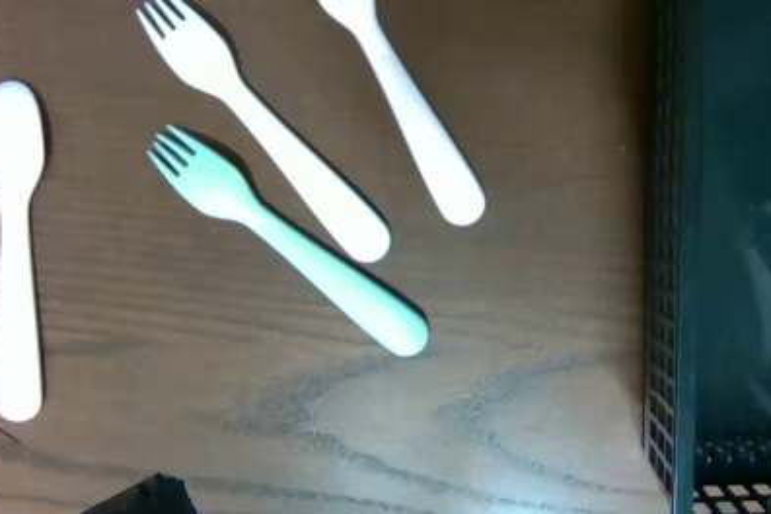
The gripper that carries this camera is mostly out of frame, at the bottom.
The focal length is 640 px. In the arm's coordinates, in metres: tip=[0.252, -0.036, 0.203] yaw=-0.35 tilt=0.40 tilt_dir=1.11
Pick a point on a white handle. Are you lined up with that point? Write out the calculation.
White handle: pixel (333, 199)
Going straight down, the gripper lands at: (451, 330)
Offset right in the image ≈ -0.056 m
Offset up in the image ≈ 0.063 m
Image right, in the arm's axes = (cos(yaw), sin(yaw)) = (cos(-0.35), sin(-0.35)) = (0.939, -0.343)
Image up, in the arm's axes = (-sin(yaw), cos(yaw)) = (0.343, 0.939)
Move = offset right × image right + offset up × image up = -0.056 × (0.939, -0.343) + 0.063 × (0.343, 0.939) = (-0.031, 0.078) m
Goal = tip + move = (0.252, -0.036) + (-0.031, 0.078) = (0.221, 0.042) m
Distance to move = √((-0.031)² + 0.078²) = 0.084 m
Lined up (within 0.02 m)? 0.084 ≥ 0.02, so no
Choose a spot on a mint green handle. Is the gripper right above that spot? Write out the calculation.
Mint green handle: pixel (394, 324)
Going straight down, the gripper lands at: (451, 330)
Offset right in the image ≈ -0.027 m
Offset up in the image ≈ 0.004 m
Image right, in the arm's axes = (cos(yaw), sin(yaw)) = (cos(-0.35), sin(-0.35)) = (0.939, -0.343)
Image up, in the arm's axes = (-sin(yaw), cos(yaw)) = (0.343, 0.939)
Move = offset right × image right + offset up × image up = -0.027 × (0.939, -0.343) + 0.004 × (0.343, 0.939) = (-0.024, 0.013) m
Goal = tip + move = (0.252, -0.036) + (-0.024, 0.013) = (0.228, -0.023) m
Distance to move = √((-0.024)² + 0.013²) = 0.027 m
Lined up (within 0.02 m)? 0.027 ≥ 0.02, so no
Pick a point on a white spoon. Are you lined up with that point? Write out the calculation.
White spoon: pixel (8, 133)
Going straight down, the gripper lands at: (451, 330)
Offset right in the image ≈ -0.206 m
Offset up in the image ≈ 0.093 m
Image right, in the arm's axes = (cos(yaw), sin(yaw)) = (cos(-0.35), sin(-0.35)) = (0.939, -0.343)
Image up, in the arm's axes = (-sin(yaw), cos(yaw)) = (0.343, 0.939)
Move = offset right × image right + offset up × image up = -0.206 × (0.939, -0.343) + 0.093 × (0.343, 0.939) = (-0.162, 0.158) m
Goal = tip + move = (0.252, -0.036) + (-0.162, 0.158) = (0.090, 0.122) m
Distance to move = √((-0.162)² + 0.158²) = 0.226 m
Lined up (within 0.02 m)? 0.226 ≥ 0.02, so no
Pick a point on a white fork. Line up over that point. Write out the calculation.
White fork: pixel (193, 51)
Going straight down, the gripper lands at: (451, 330)
Offset right in the image ≈ -0.119 m
Offset up in the image ≈ 0.130 m
Image right, in the arm's axes = (cos(yaw), sin(yaw)) = (cos(-0.35), sin(-0.35)) = (0.939, -0.343)
Image up, in the arm's axes = (-sin(yaw), cos(yaw)) = (0.343, 0.939)
Move = offset right × image right + offset up × image up = -0.119 × (0.939, -0.343) + 0.130 × (0.343, 0.939) = (-0.067, 0.163) m
Goal = tip + move = (0.252, -0.036) + (-0.067, 0.163) = (0.185, 0.127) m
Distance to move = √((-0.067)² + 0.163²) = 0.176 m
Lined up to begin with (within 0.02 m)? 0.176 ≥ 0.02, so no
